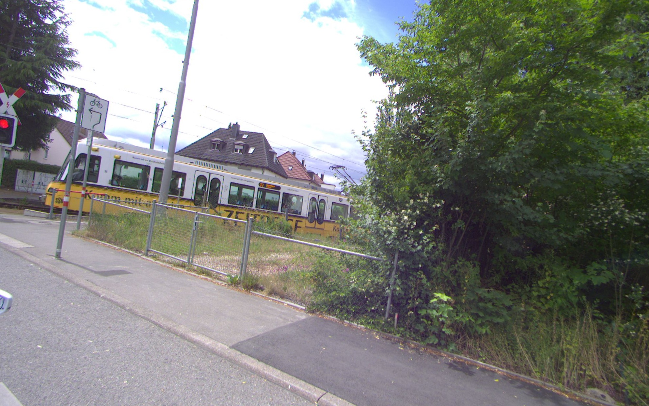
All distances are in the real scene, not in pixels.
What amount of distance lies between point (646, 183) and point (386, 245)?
3407 mm

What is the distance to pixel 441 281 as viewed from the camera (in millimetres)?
4333

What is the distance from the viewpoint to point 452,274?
4309mm

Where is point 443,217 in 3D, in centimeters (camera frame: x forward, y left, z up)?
(449, -158, -7)

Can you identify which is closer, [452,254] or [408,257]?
[408,257]

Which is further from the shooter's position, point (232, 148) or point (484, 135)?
point (232, 148)

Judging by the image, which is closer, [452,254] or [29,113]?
[452,254]

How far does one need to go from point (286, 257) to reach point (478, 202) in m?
6.17

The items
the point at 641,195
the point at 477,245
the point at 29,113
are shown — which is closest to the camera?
the point at 641,195

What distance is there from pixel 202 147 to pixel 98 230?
1442 inches

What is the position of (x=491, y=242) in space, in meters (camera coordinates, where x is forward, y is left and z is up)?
(5.59, -2.78, -0.48)

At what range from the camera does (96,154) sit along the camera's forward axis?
14.9 metres

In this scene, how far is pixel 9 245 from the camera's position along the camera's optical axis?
688 cm

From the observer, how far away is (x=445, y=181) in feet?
13.6

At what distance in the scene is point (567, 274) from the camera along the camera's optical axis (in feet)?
14.5

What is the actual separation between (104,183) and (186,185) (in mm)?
3545

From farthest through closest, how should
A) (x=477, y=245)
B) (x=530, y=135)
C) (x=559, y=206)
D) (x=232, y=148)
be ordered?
(x=232, y=148) > (x=559, y=206) > (x=477, y=245) > (x=530, y=135)

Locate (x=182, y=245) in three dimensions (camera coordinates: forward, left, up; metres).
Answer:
(8.69, 3.75, -0.84)

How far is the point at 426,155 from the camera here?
15.9 ft

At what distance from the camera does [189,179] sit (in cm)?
1737

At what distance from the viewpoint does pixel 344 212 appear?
76.7 ft

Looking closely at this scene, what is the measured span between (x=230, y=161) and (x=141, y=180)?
25111 mm

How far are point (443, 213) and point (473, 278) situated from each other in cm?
89
